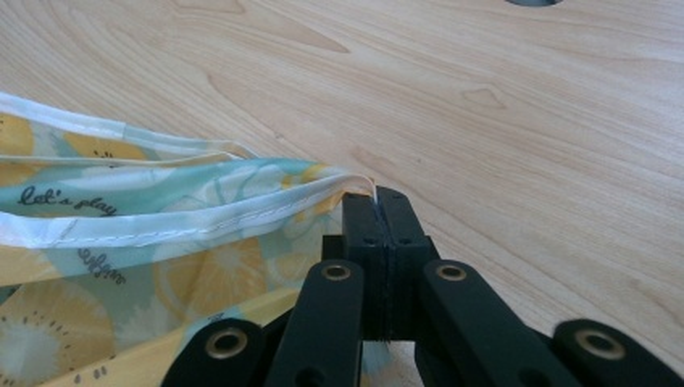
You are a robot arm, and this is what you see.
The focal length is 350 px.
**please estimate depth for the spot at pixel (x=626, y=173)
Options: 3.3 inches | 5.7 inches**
5.7 inches

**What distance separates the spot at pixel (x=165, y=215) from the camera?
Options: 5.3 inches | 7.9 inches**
5.3 inches

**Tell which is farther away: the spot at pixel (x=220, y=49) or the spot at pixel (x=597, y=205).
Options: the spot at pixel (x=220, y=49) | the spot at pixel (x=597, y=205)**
the spot at pixel (x=220, y=49)

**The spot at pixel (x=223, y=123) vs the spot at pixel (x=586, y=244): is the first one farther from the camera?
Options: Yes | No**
Yes

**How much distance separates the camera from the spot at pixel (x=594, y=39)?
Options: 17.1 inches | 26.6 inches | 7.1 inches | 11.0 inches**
7.1 inches

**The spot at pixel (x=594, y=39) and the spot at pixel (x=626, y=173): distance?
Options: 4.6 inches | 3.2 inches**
3.2 inches

